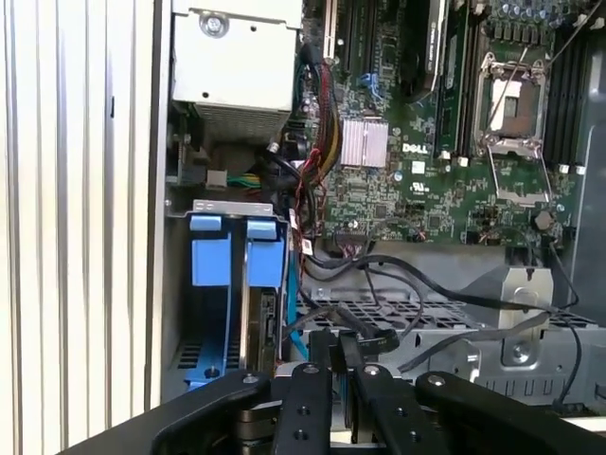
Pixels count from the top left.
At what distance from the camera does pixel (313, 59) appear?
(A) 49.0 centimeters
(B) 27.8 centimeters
(B)
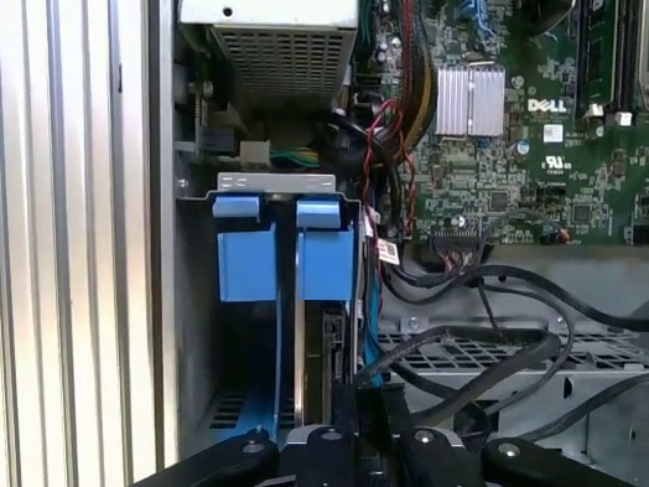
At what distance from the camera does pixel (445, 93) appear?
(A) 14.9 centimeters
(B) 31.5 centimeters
(B)
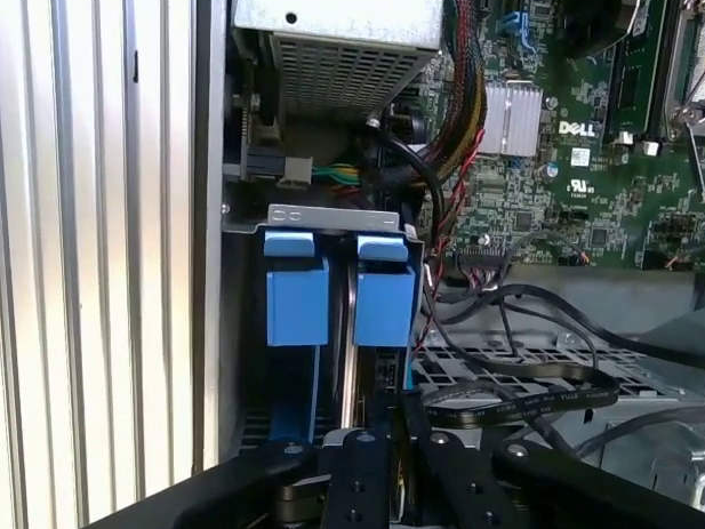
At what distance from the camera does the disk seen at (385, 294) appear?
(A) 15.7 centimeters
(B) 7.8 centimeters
(A)
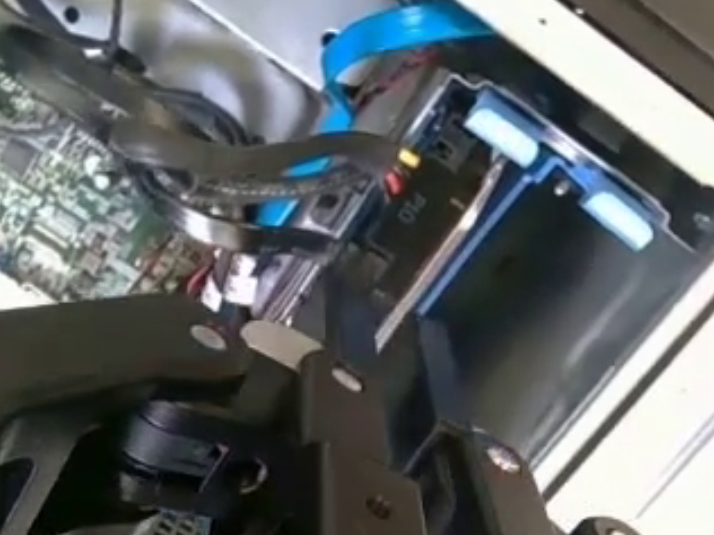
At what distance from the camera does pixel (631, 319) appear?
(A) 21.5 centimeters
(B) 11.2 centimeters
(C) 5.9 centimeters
(A)
